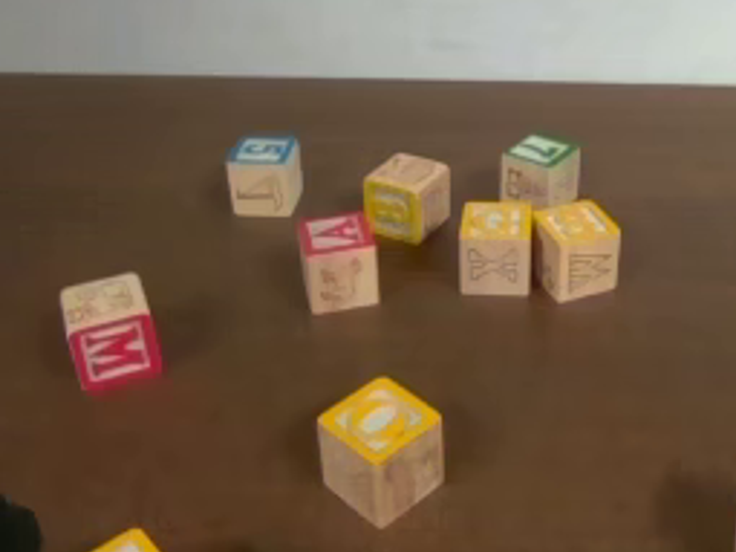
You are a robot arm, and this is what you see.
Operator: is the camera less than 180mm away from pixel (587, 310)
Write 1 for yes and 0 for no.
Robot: 0
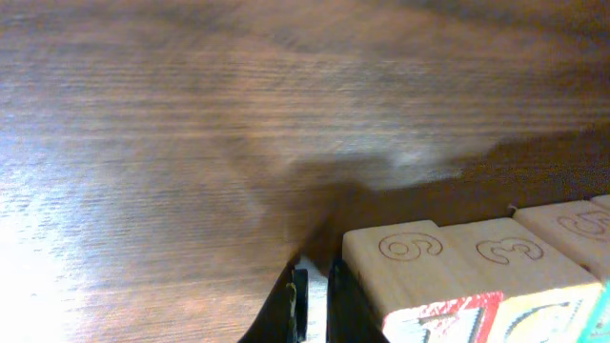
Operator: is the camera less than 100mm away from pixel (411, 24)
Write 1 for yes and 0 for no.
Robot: 1
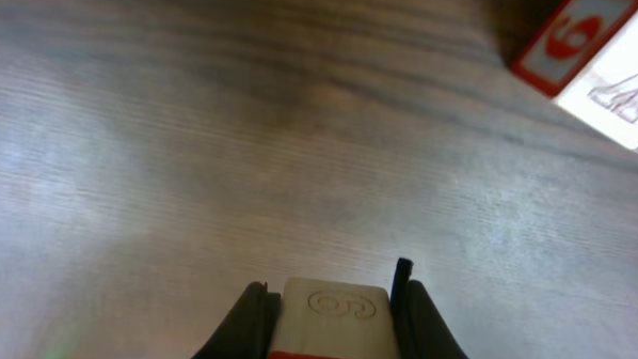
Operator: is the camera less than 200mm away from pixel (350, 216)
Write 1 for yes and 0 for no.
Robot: 1
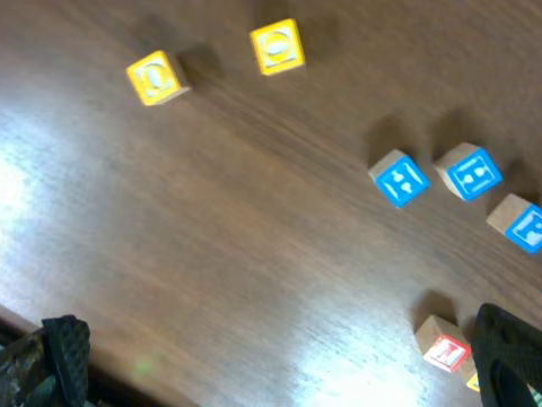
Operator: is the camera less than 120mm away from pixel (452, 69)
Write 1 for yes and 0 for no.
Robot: 0
